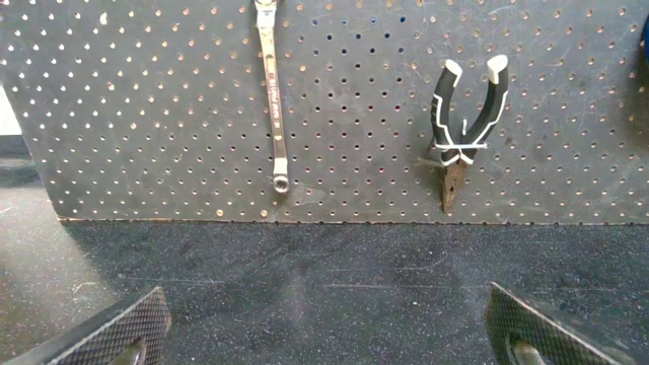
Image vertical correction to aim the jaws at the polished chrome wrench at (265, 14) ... up
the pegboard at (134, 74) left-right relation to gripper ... left
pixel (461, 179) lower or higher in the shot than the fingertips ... higher
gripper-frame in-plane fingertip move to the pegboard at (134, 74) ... 0.20 metres to the left, then 0.03 metres up
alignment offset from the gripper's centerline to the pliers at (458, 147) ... 0.11 metres to the right, then 0.03 metres down
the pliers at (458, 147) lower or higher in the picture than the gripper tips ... higher
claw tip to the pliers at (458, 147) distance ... 0.24 metres
